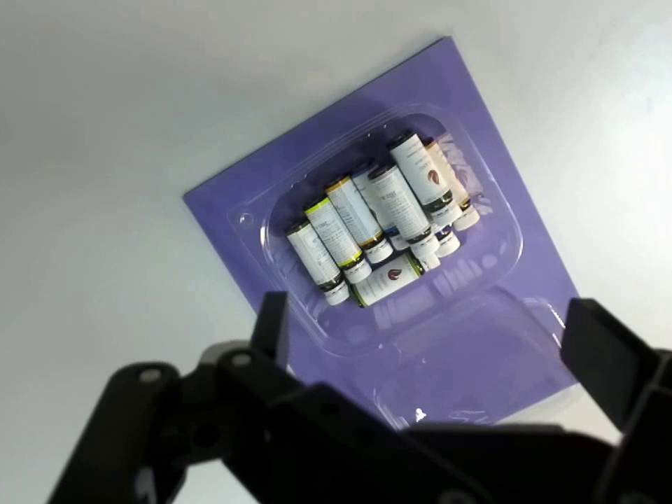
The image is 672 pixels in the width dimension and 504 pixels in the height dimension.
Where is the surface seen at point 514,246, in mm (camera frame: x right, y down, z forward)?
(153, -5, 442)

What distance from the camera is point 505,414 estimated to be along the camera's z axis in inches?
18.90

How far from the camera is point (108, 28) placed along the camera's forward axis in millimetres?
415

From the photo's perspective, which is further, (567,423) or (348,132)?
(567,423)

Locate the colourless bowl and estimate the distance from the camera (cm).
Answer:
(515, 239), 44.0 cm

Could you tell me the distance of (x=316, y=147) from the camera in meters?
0.430

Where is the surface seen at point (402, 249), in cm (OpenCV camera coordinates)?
(5.5, -0.2, 42.9)

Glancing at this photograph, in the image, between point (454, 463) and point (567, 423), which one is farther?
point (567, 423)

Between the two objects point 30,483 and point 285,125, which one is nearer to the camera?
point 285,125

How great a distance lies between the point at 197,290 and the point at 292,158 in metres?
0.150

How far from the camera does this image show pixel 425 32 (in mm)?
404

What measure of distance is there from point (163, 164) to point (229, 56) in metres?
0.107

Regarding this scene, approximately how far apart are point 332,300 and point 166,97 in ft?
0.719

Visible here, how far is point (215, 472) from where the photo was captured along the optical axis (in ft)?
1.709

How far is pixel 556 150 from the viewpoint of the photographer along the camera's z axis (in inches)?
16.62

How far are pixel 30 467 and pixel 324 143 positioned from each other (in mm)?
450

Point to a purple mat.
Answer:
(449, 78)

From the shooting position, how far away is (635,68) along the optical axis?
40.4 cm

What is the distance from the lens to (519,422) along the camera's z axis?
0.486 meters
